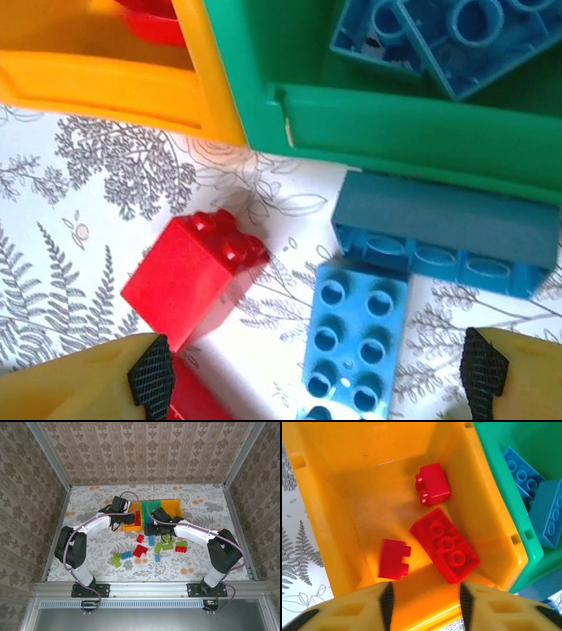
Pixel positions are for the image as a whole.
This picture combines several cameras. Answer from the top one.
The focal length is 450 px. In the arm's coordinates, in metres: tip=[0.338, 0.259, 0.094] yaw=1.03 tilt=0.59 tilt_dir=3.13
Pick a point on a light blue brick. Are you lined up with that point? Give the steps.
Light blue brick: pixel (352, 365)
Going straight down, the gripper lands at: (371, 297)
Error right in the image ≈ -0.008 m
Error up in the image ≈ -0.023 m
Image right, in the arm's axes = (cos(yaw), sin(yaw)) = (cos(1.03), sin(1.03)) = (0.515, 0.857)
Image up, in the arm's axes = (-sin(yaw), cos(yaw)) = (-0.857, 0.515)
Move = error right × image right + error up × image up = -0.008 × (0.515, 0.857) + (-0.023) × (-0.857, 0.515) = (0.016, -0.019) m
Target = tip + move = (0.338, 0.259) + (0.016, -0.019) = (0.354, 0.240) m
Distance to move = √(0.016² + (-0.019)²) = 0.025 m
Lined up (within 0.02 m)? 0.025 ≥ 0.02, so no
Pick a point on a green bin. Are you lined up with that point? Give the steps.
Green bin: pixel (285, 31)
Going straight down, the gripper lands at: (371, 297)
Error right in the image ≈ -0.018 m
Error up in the image ≈ 0.082 m
Image right, in the arm's axes = (cos(yaw), sin(yaw)) = (cos(1.03), sin(1.03)) = (0.515, 0.857)
Image up, in the arm's axes = (-sin(yaw), cos(yaw)) = (-0.857, 0.515)
Move = error right × image right + error up × image up = -0.018 × (0.515, 0.857) + 0.082 × (-0.857, 0.515) = (-0.080, 0.027) m
Target = tip + move = (0.338, 0.259) + (-0.080, 0.027) = (0.258, 0.286) m
Distance to move = √((-0.080)² + 0.027²) = 0.084 m
Lined up (within 0.02 m)? 0.084 ≥ 0.02, so no
